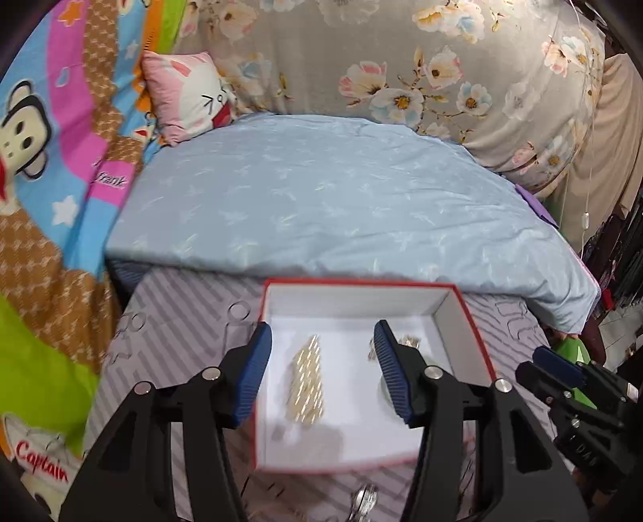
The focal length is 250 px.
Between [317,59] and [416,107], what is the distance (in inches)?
17.24

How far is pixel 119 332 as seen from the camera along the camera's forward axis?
22.7 cm

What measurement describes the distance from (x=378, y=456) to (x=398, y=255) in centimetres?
26.4

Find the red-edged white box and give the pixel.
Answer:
(462, 329)

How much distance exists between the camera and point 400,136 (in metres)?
0.83

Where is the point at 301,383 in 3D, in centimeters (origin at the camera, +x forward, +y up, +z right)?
(21.2, -11.5, -1.9)

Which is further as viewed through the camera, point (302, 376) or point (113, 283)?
point (113, 283)

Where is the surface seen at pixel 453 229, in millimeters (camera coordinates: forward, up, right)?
(431, 63, 258)

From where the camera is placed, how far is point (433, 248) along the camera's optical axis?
0.37 meters

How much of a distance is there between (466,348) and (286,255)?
252mm

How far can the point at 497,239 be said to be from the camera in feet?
1.44

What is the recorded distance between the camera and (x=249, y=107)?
0.84 m

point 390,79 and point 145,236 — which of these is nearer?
point 145,236

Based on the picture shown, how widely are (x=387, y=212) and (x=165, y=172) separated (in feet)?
1.62

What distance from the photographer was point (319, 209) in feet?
1.34

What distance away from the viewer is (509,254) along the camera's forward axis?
0.40m

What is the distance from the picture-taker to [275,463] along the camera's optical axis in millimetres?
165

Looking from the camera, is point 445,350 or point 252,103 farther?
point 252,103
